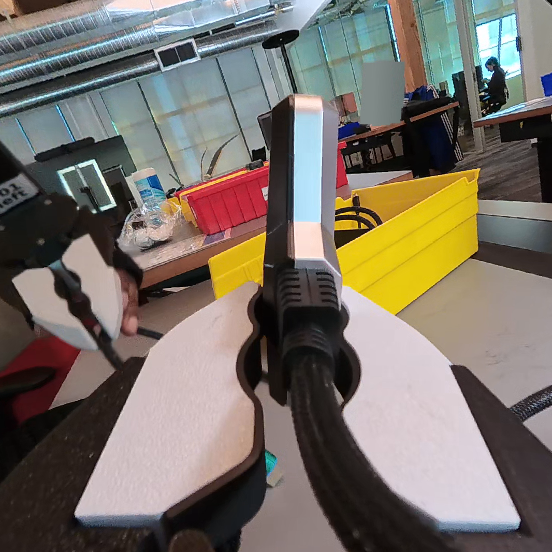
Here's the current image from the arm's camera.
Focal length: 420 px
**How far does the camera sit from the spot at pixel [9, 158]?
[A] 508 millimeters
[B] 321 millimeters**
B

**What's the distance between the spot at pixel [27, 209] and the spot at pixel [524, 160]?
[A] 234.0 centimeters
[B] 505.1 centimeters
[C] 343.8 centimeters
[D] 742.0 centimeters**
B

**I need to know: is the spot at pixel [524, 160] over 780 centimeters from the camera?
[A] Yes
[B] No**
B

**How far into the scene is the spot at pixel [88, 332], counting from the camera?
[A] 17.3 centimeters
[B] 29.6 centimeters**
B

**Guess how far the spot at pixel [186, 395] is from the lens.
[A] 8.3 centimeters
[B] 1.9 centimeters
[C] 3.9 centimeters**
A

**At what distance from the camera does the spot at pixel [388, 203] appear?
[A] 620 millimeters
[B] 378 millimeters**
A

